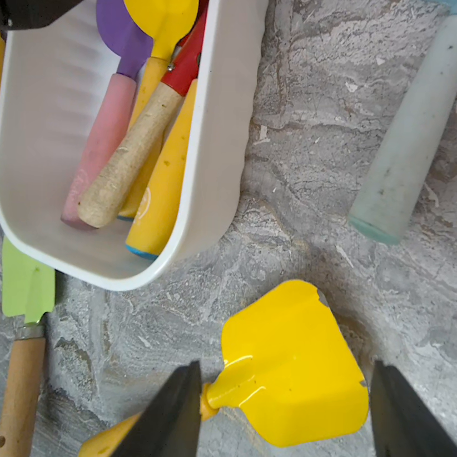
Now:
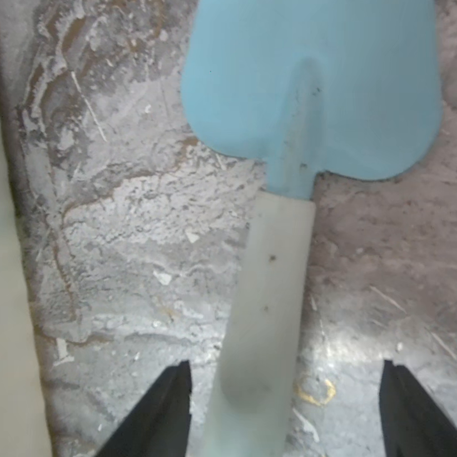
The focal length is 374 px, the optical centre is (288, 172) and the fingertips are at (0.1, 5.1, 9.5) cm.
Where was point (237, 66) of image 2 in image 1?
out of view
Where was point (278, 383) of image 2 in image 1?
[439, 117]
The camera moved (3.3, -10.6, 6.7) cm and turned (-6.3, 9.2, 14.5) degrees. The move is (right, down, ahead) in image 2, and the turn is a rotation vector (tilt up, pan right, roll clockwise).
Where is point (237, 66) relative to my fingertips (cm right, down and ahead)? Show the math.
In image 1: out of view, so can't triangulate
Depth ~ 11.2 cm
Right of the camera ~ -1.5 cm
Down from the camera ~ -3.0 cm
From the fingertips = (right, down, depth) - fingertips = (-1.5, -3.0, 11.2) - (0.1, 5.1, 9.5) = (-1.6, -8.1, 1.7) cm
Is that point where the fingertips would close? no
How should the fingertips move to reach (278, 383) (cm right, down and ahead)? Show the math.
In image 1: (439, 117)
Lens distortion: small
Corrected for the turn = (439, 117) rotated by (6.3, -9.2, -14.5) degrees = (354, 50)
Shift in y = 50 - 383 = -333 px
Pixels from centre = 50 - 172 = -122 px
Depth = (focal length * move down - pixels from centre * move ahead) / shift = (374 * (-10.6) - (-122) * 6.7) / (-333) = (-3964.4 - (-817.4)) / (-333) = -3147 / (-333) = 9.5 cm
Right of the camera ~ -0.3 cm
Down from the camera ~ 5.0 cm
From the fingertips = (right, down, depth) - fingertips = (-0.3, 5.0, 9.5) - (0.1, 5.1, 9.5) = (-0.4, -0.1, 0.0) cm
Is that point where the fingertips would close? yes
